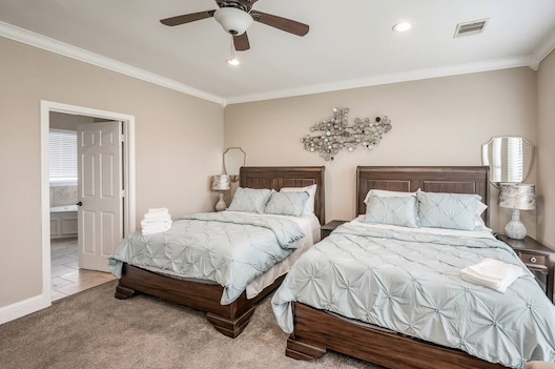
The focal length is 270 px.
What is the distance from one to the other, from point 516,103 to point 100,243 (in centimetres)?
552

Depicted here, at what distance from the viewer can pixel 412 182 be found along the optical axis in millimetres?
3413

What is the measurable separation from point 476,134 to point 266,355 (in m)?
3.34

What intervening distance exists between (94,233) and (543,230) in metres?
5.43

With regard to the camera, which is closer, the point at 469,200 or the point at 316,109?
the point at 469,200

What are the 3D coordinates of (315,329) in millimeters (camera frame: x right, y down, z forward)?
(290, 1042, 1980)

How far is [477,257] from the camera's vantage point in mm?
1940

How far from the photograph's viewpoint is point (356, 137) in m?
3.82

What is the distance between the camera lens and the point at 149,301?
2.98m

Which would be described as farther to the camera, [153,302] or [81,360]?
[153,302]

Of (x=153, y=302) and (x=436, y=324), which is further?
(x=153, y=302)

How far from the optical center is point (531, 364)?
0.97 metres

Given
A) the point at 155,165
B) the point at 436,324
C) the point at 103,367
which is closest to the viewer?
the point at 436,324

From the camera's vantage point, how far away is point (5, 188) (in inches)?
106

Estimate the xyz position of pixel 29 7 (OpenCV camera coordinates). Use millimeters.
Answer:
(-1973, -1429, 2280)

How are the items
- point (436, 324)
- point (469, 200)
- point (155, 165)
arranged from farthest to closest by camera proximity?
point (155, 165) > point (469, 200) > point (436, 324)

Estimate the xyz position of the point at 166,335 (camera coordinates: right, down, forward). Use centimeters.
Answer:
(-90, 125, 239)

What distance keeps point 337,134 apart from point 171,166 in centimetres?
254

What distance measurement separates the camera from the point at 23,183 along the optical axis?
279cm

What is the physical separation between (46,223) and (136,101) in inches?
67.7

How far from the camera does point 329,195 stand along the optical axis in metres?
4.11

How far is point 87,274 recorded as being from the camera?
3840mm

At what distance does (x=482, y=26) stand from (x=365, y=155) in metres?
1.96
